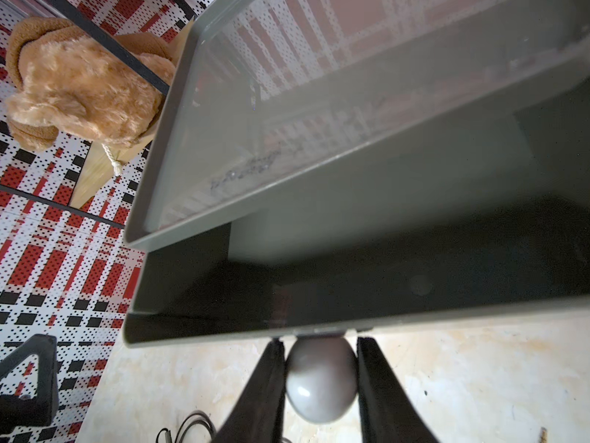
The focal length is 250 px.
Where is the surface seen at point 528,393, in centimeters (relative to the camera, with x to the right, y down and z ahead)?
(17.7, 12.1, 17.2)

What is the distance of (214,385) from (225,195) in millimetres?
341

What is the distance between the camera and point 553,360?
0.169 metres

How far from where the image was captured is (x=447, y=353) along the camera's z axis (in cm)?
21.0

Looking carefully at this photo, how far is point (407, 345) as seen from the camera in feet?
0.760

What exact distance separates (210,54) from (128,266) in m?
0.590

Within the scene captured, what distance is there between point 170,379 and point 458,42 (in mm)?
511

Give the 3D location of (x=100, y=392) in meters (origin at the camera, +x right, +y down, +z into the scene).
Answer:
(-0.374, 0.310, 0.528)

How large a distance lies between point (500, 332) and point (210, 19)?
352 mm

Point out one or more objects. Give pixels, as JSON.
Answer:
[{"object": "dark grey plastic drawer", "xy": [461, 303]}]

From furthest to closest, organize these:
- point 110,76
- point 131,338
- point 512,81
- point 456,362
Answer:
point 110,76
point 456,362
point 131,338
point 512,81

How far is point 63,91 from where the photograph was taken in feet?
0.829

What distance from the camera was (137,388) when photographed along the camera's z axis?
18.19 inches

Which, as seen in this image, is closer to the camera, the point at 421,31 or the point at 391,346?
the point at 421,31

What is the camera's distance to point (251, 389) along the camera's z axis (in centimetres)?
7.4

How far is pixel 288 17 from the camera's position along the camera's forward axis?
5.71 inches

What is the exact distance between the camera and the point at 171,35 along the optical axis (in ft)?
1.640

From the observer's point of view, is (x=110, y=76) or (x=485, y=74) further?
(x=110, y=76)
